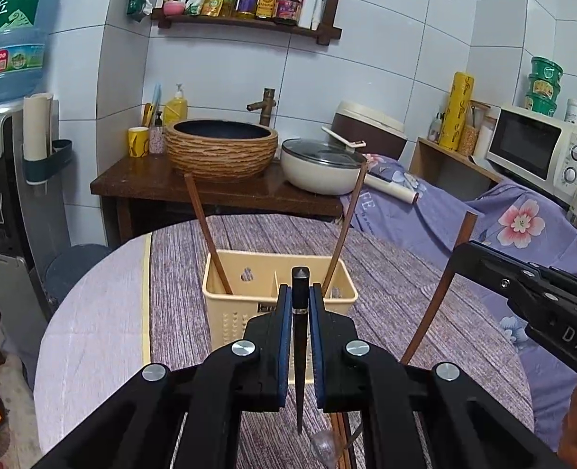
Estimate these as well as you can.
Operator: pixel column 522, row 391 or the cream caddy nearer to camera
Robot: The cream caddy is closer.
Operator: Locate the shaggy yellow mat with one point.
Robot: The camera can't see the shaggy yellow mat from here.
Operator: Who is nearer to the camera, pixel column 370, row 113 or pixel column 356, row 102?
Robot: That's pixel column 370, row 113.
